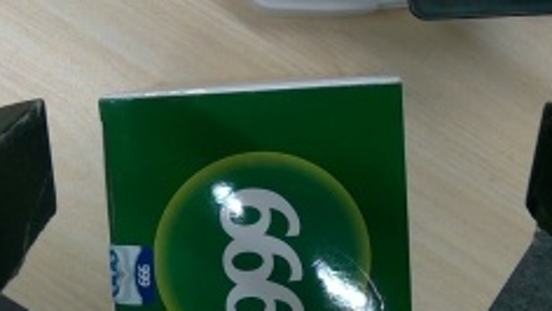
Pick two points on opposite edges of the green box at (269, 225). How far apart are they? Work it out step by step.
Actual size ~ 7.2 cm
Endpoints: (111, 233), (406, 219)
Apparent size = sqrt((406 - 111)**2 + (233 - 219)**2) = 295 px
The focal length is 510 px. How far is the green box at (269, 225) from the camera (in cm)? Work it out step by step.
Distance = focal length * actual size / apparent size = 510 * 7.2 / 295 = 12.4 cm
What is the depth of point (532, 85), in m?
0.20
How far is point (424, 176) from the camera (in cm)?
20.3
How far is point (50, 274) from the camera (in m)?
0.20
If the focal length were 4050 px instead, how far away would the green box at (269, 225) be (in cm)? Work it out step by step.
Distance = focal length * actual size / apparent size = 4050 * 7.2 / 295 = 98.8 cm
